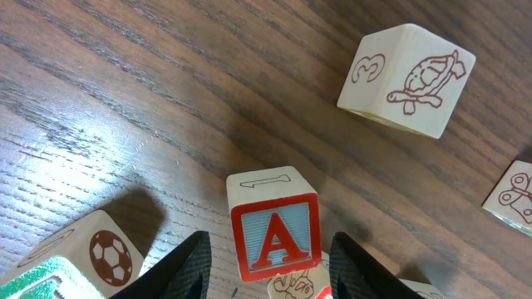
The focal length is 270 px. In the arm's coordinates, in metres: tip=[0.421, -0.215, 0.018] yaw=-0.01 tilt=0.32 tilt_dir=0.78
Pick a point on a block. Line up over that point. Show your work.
Block: pixel (411, 67)
Where the gripper would land: (265, 245)
Gap right in the picture ≈ 0.045 m
Gap up in the picture ≈ 0.060 m
Picture right, in the arm's axes = (cos(yaw), sin(yaw)) = (cos(-0.01), sin(-0.01)) = (1.000, -0.010)
Picture up, in the arm's axes = (-sin(yaw), cos(yaw)) = (0.010, 1.000)
Move = gap right × picture right + gap up × picture up = 0.045 × (1.000, -0.010) + 0.060 × (0.010, 1.000) = (0.046, 0.060) m
Goal = tip + move = (0.421, -0.215) + (0.046, 0.060) = (0.467, -0.155) m
Length of the move = √(0.046² + 0.060²) = 0.076 m
Already lined up (within 0.02 m)? 0.076 ≥ 0.02, so no
